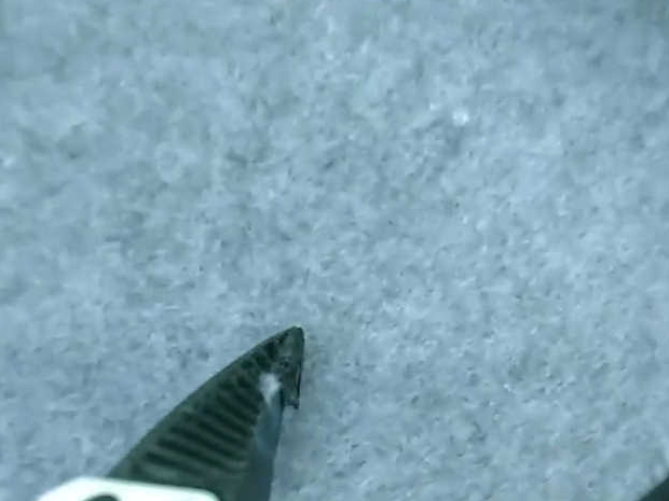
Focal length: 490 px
the spot at (x=63, y=349) camera depth (metres)	0.112
the spot at (x=67, y=209) distance to camera (metres)	0.111
dist the spot at (x=558, y=125) to the spot at (x=287, y=291) (metres)	0.086
the spot at (x=369, y=199) distance to camera (metres)	0.123
